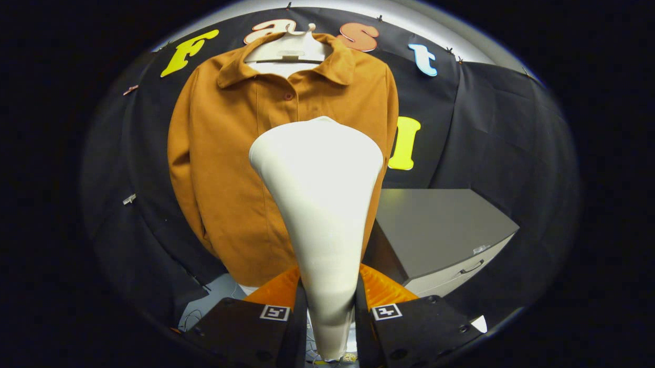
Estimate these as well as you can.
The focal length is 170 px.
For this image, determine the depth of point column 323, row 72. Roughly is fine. 202 mm
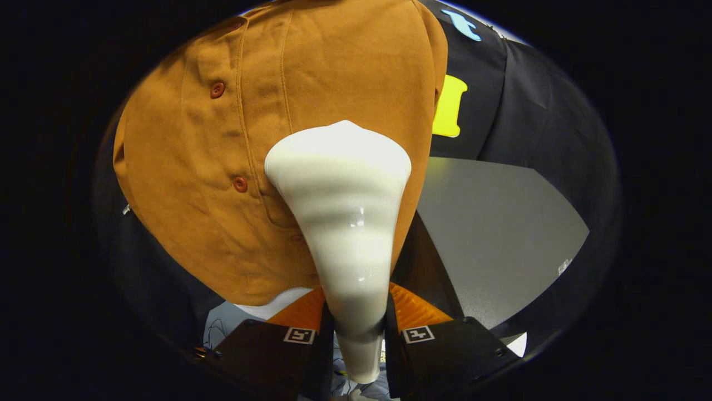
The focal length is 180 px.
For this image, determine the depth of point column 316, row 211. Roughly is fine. 102 mm
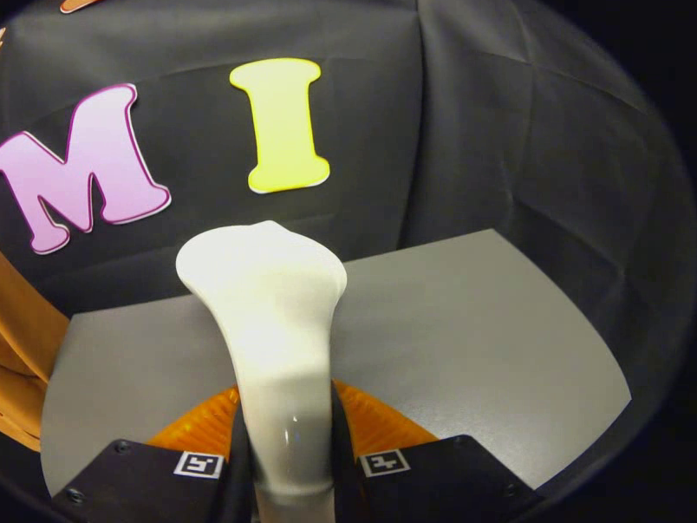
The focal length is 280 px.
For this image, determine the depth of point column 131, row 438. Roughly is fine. 109 mm
